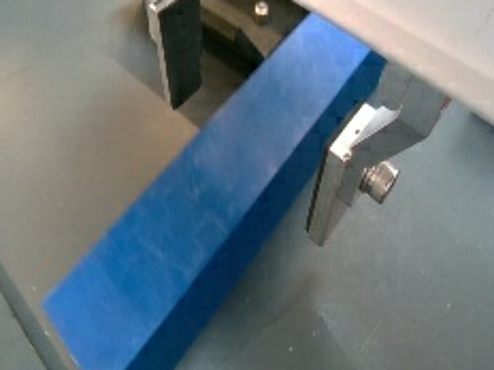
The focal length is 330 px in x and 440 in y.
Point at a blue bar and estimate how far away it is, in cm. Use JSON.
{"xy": [126, 313], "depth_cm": 11.4}
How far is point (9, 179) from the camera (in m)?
0.190
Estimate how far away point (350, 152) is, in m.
0.107
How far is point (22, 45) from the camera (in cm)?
24.4
